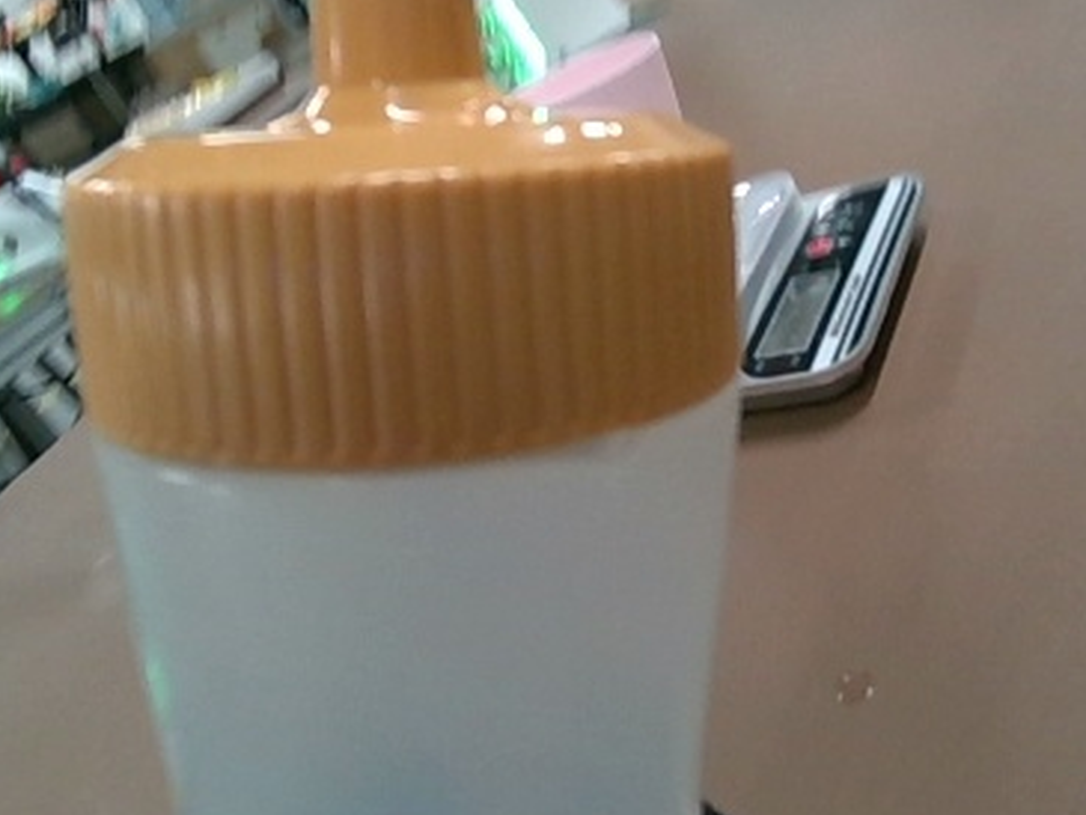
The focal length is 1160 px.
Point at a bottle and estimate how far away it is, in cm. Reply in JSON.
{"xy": [409, 331], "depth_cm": 7.1}
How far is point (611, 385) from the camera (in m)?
0.077
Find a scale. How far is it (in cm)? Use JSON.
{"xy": [819, 257], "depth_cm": 47.9}
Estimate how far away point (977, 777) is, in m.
0.268
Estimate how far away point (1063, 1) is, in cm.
64.8
